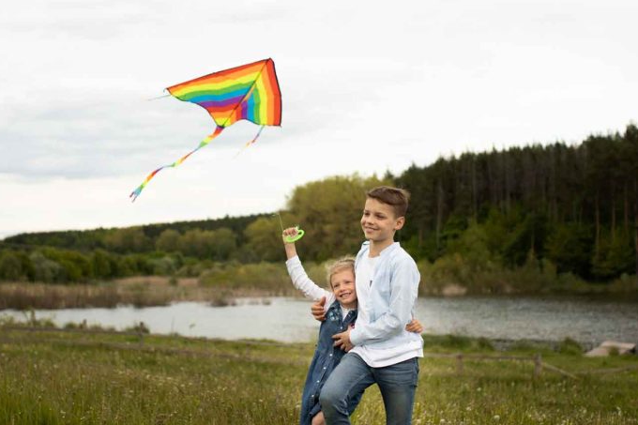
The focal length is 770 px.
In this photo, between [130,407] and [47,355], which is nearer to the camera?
[130,407]

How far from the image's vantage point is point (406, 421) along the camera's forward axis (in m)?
5.26

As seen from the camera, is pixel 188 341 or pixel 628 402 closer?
pixel 628 402

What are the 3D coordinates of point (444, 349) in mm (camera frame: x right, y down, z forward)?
(5305, 5822, 33410)

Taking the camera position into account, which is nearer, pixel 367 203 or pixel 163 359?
pixel 367 203

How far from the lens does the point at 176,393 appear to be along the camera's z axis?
784cm

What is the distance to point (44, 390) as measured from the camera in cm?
737

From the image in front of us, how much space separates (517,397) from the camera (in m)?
15.4

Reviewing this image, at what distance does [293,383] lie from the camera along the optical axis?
15.1 m

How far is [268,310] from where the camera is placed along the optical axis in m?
59.2

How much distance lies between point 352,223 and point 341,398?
72.0 meters

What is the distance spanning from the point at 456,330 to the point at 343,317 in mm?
38594

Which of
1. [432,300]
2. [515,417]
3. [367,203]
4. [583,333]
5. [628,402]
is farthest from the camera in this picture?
[432,300]

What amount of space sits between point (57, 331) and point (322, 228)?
54.2m

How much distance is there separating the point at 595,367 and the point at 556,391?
9752 millimetres

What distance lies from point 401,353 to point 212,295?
217ft

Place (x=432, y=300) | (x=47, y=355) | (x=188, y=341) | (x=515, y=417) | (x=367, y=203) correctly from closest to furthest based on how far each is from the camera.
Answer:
(x=367, y=203) → (x=515, y=417) → (x=47, y=355) → (x=188, y=341) → (x=432, y=300)

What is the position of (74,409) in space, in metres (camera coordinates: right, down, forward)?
(-2.08, 1.68, 6.51)

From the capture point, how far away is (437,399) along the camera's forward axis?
1282cm

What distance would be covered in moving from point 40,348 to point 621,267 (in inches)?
2788

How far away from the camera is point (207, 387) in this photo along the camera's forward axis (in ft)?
31.7

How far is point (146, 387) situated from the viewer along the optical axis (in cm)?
882

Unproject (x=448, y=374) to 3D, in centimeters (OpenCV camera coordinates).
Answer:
(349, 441, 2137)
